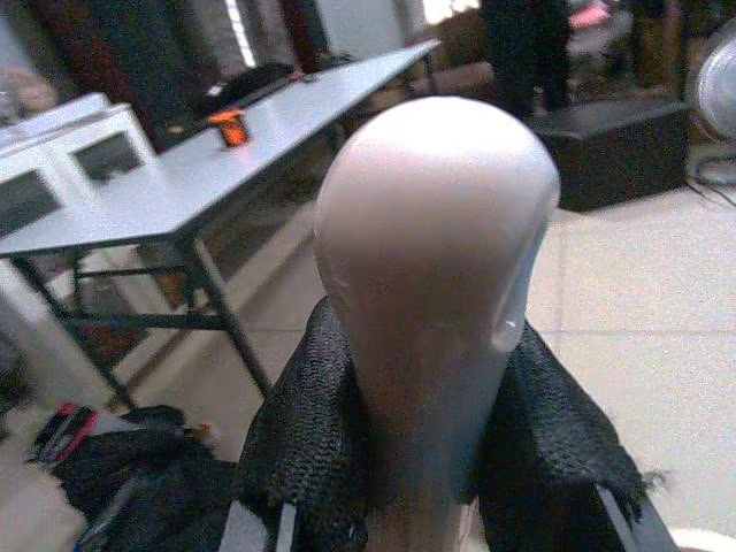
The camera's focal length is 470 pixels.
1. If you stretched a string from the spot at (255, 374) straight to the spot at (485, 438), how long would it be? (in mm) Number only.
858
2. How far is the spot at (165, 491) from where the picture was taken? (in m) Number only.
0.835
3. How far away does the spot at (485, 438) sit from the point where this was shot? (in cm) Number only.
7.1
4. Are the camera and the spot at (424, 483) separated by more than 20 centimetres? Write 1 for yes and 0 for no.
0
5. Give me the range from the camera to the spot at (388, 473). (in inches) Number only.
2.7
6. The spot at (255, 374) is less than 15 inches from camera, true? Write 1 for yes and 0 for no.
0
